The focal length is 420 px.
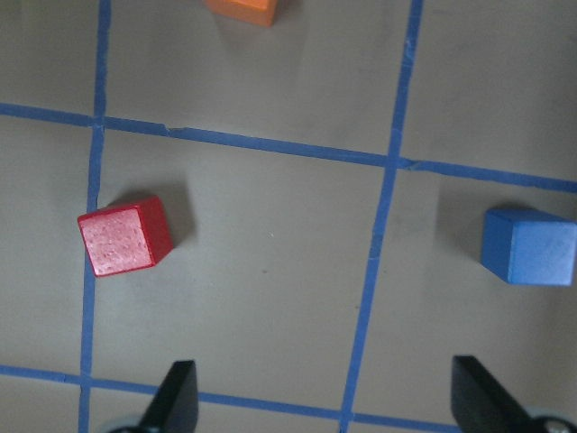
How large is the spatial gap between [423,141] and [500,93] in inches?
2.82

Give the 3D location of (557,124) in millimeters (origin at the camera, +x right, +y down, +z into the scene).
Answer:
(219, -75, 343)

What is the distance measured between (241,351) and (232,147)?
0.184 m

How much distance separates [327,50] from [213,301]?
0.233m

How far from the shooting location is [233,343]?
382mm

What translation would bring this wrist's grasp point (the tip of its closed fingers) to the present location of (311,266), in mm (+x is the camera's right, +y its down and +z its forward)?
(7, -14, 207)

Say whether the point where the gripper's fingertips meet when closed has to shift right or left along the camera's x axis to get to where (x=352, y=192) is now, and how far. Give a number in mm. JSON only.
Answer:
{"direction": "right", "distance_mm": 41}

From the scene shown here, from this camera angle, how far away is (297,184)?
35.4cm

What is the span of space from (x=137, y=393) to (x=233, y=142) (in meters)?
0.251

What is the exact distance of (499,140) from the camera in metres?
0.346

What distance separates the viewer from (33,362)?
1.267ft

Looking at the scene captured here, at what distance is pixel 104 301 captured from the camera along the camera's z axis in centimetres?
37.5

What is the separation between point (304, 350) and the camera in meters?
0.383

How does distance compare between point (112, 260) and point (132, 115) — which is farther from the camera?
point (132, 115)

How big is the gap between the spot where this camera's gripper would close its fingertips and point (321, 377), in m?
0.245

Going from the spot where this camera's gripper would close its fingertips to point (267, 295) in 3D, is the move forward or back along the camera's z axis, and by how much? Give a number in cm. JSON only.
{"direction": "forward", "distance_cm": 21.3}

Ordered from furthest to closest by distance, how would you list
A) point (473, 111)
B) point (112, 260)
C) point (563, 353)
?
1. point (563, 353)
2. point (473, 111)
3. point (112, 260)

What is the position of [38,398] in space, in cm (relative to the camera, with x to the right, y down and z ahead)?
(-23.8, 17.2, 39.3)

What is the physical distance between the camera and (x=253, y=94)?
1.116 ft

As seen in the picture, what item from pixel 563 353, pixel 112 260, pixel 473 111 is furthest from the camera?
pixel 563 353

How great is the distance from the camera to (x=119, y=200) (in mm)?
358

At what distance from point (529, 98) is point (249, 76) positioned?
22.8 cm

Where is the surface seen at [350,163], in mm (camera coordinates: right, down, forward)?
(50, -44, 350)

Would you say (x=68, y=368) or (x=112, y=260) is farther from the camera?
(x=68, y=368)

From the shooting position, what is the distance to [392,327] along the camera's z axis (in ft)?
1.240

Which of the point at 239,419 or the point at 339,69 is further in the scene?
the point at 239,419

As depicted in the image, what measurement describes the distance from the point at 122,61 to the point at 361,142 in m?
0.205
